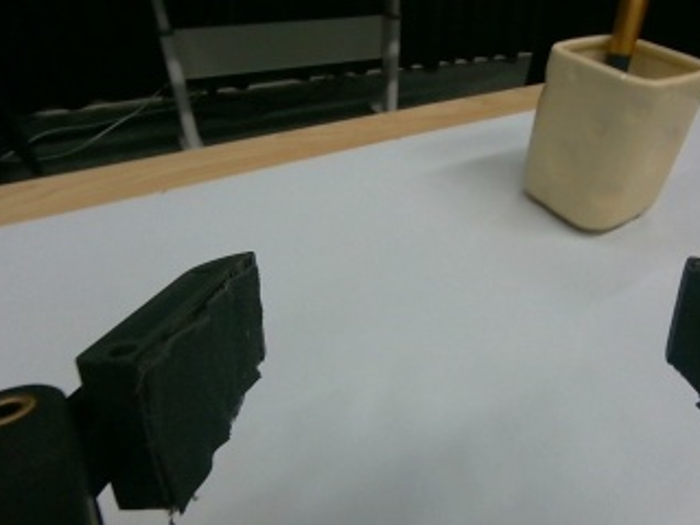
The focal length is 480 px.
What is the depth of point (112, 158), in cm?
157.9
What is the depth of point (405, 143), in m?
0.429
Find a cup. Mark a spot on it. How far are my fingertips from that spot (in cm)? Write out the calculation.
Where the fingertips would meet: pixel (462, 294), depth ≈ 11.4 cm
Cup: pixel (615, 127), depth ≈ 28.6 cm
Ahead = object depth − fingertip depth = 28.6 − 11.4 = 17.2 cm
Right of the fingertips ≈ 10.7 cm
Down from the fingertips ≈ -8.9 cm
Total distance = √(ahead² + right² + down²) = √(17.2² + 10.7² + (-8.9)²) = 22.1 cm
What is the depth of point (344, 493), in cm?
18.9
